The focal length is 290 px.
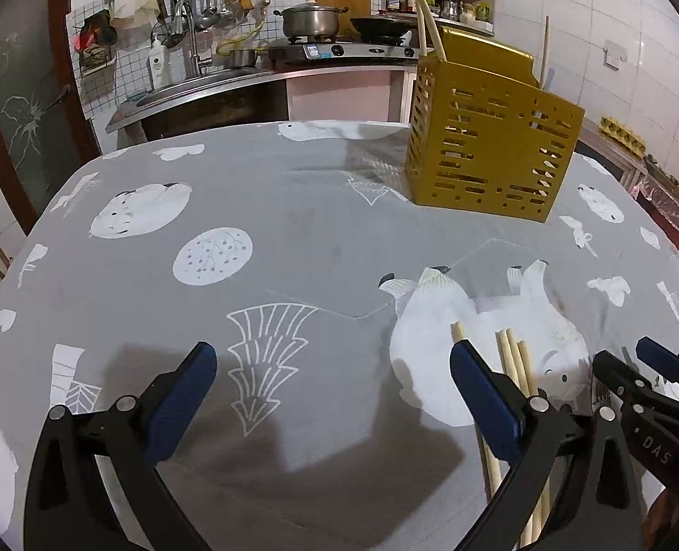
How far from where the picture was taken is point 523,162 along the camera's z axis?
198 mm

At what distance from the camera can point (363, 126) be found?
1.136ft

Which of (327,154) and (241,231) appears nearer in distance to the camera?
(241,231)

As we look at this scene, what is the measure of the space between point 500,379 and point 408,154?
0.822ft

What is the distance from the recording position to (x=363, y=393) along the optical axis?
0.439 feet

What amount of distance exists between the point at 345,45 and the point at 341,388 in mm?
1211

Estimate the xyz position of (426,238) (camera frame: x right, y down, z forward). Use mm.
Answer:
(67, -28, 212)

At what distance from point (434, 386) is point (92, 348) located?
0.212 metres

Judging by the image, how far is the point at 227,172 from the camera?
0.887 ft

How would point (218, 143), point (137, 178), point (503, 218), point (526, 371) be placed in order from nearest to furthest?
point (526, 371)
point (503, 218)
point (137, 178)
point (218, 143)

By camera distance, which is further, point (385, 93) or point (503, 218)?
point (385, 93)

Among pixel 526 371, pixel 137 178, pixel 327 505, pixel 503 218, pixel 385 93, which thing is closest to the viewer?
pixel 327 505

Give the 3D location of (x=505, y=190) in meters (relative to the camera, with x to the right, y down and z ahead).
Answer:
(0.153, -0.076, 0.221)

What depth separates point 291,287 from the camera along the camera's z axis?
0.581ft

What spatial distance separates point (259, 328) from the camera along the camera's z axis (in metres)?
0.156

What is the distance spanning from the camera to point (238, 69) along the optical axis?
2.995ft

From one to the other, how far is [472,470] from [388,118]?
4.694 ft

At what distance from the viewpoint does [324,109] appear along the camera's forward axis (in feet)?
3.239

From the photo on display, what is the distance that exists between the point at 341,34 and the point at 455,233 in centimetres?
154.4

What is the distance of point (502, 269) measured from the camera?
191mm

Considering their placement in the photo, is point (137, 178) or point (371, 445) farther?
point (137, 178)

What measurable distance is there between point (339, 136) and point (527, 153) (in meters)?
0.222

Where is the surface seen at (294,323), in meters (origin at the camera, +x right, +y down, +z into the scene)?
(-0.026, 0.028, 0.160)
